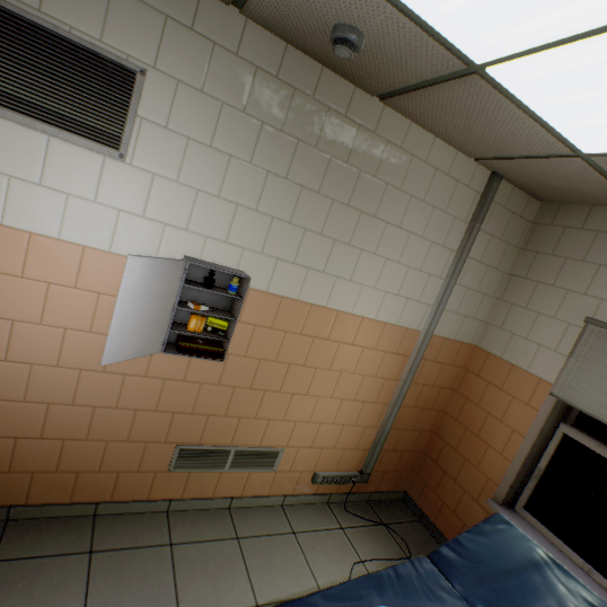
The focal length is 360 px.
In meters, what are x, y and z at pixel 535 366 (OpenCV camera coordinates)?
(1.96, 0.53, 3.12)

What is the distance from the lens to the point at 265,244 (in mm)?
2403

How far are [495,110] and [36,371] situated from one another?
3.00 meters

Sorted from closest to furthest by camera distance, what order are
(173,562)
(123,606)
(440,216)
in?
(123,606)
(173,562)
(440,216)

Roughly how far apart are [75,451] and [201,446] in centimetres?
82

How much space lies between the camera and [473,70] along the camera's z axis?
176 cm

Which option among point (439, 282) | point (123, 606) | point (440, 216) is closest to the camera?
point (123, 606)

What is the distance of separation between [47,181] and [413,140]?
2311 millimetres

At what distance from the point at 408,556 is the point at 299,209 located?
307 centimetres

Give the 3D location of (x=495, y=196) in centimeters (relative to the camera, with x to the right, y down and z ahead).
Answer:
(163, -91, 313)

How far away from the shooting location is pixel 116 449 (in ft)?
7.93

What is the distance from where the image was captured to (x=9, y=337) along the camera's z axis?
1.95m

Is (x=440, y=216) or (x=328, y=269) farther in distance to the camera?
(x=440, y=216)

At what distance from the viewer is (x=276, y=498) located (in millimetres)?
3166

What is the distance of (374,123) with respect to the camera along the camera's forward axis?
246 cm

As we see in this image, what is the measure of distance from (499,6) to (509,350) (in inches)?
109

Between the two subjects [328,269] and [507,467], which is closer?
[328,269]

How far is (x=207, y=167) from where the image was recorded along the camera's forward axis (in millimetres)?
2102

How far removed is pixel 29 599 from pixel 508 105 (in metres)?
3.67

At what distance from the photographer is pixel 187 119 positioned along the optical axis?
1984 millimetres

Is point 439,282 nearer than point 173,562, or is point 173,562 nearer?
point 173,562

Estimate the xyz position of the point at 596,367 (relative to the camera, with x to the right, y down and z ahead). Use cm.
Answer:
(213, 46, 270)

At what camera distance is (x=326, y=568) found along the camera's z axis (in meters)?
2.77
